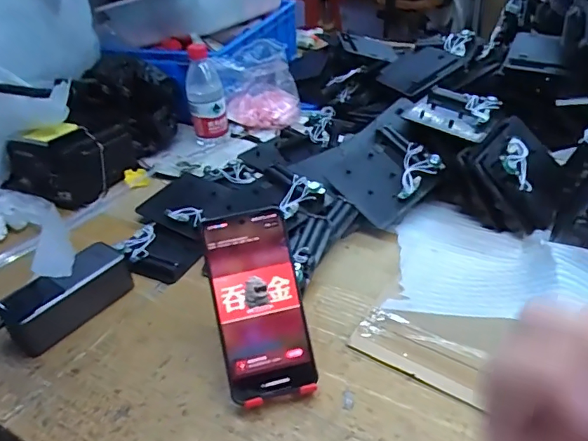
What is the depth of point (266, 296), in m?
0.419
